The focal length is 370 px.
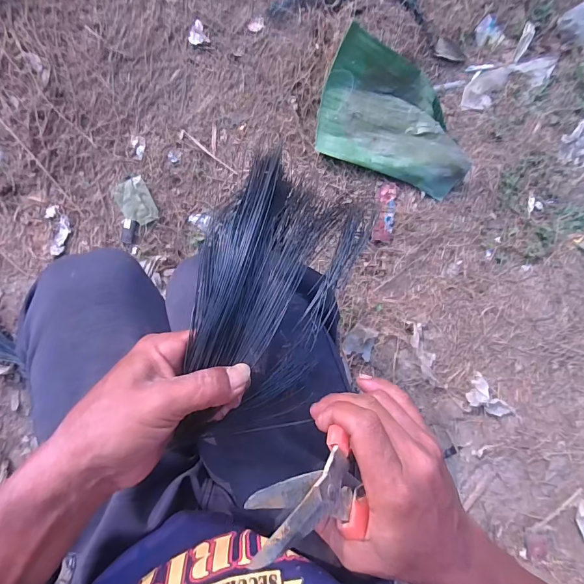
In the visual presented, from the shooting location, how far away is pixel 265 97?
62.2 centimetres

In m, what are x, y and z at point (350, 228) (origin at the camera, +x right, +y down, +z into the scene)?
(0.105, -0.113, 0.655)

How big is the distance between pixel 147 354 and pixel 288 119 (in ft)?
1.739

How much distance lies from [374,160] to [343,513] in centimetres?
56.3

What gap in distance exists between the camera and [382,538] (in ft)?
0.682

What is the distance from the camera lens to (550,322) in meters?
0.693

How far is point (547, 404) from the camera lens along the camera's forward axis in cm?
69.7

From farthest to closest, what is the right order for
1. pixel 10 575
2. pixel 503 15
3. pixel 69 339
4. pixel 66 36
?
pixel 503 15 → pixel 66 36 → pixel 69 339 → pixel 10 575

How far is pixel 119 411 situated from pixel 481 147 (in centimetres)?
74.8

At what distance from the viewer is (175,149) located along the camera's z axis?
0.615 meters

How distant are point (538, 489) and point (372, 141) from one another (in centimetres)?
72.8

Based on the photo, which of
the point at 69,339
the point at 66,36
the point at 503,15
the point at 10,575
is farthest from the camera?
the point at 503,15

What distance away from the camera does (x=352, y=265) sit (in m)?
0.667

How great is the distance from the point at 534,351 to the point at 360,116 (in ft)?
1.775

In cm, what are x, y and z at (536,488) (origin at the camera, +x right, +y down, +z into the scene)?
(47.0, 37.7, 70.5)

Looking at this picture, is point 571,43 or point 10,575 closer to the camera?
point 10,575

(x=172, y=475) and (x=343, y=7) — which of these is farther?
(x=343, y=7)

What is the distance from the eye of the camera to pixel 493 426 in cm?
68.5

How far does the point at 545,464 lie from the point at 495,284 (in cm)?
35.4

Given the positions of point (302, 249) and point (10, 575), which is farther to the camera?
point (302, 249)

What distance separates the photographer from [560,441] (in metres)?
0.698

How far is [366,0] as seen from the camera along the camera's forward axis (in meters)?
0.638

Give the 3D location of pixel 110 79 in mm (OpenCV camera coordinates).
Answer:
(-292, -343, 593)
